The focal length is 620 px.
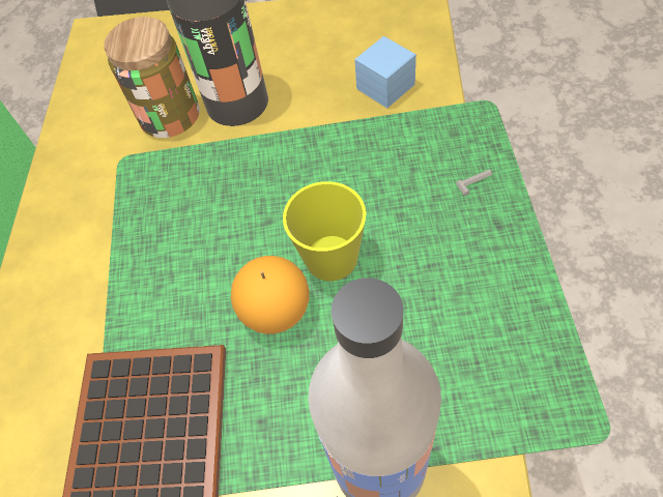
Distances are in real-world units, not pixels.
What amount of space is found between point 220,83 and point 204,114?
0.265 feet

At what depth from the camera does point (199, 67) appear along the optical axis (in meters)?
0.655

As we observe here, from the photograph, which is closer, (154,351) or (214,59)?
(154,351)

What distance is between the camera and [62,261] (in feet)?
2.129

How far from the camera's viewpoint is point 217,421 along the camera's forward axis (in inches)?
20.94

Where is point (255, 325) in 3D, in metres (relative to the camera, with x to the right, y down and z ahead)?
(-0.067, 0.068, 0.547)

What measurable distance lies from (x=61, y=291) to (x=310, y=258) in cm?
26.9

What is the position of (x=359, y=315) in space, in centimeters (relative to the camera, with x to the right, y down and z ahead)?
(1.2, 2.8, 25.8)

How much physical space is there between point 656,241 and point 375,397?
5.102 ft

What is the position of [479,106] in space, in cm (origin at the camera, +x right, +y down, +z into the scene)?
(16.7, -16.1, 70.7)

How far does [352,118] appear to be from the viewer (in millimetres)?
716

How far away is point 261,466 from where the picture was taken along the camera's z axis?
0.523 m

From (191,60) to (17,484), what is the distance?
0.440m

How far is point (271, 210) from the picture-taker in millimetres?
657

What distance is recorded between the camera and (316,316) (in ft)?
1.936

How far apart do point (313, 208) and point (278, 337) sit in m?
0.126

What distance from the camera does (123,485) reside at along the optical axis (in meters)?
0.508

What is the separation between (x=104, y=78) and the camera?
78.7 centimetres

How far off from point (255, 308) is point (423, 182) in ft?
0.778
